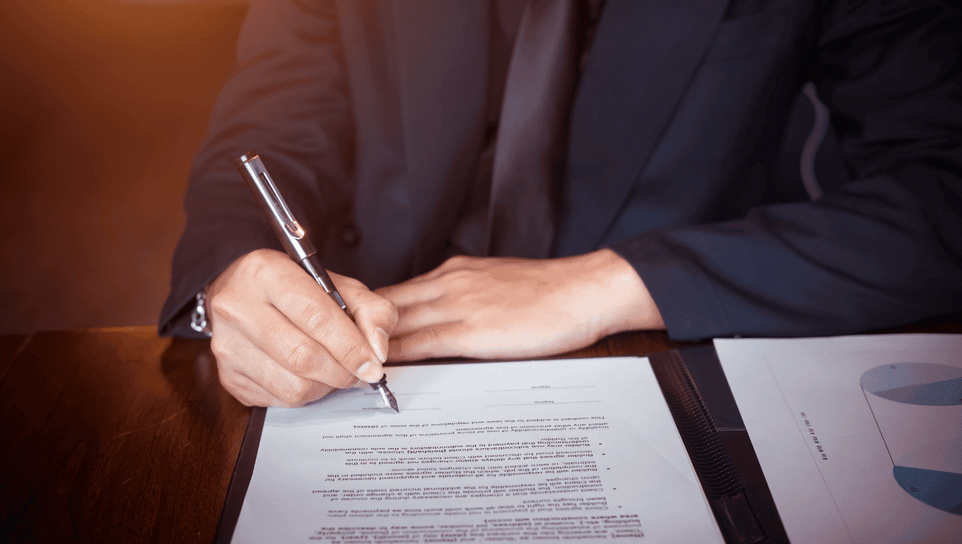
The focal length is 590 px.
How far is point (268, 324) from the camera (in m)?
0.26
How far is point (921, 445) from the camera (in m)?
0.24
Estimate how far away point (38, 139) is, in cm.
30.4
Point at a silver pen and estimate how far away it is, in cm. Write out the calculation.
Pixel: (297, 243)
Edge pixels: (242, 155), (400, 413)
Span in pixels = √((400 - 242)² + (413 - 155)²) = 303 px
Actual span ≈ 13.5 cm
Distance from the camera = focal length × actual span / span in pixels = 590 × 13.5 / 303 = 26.3 cm
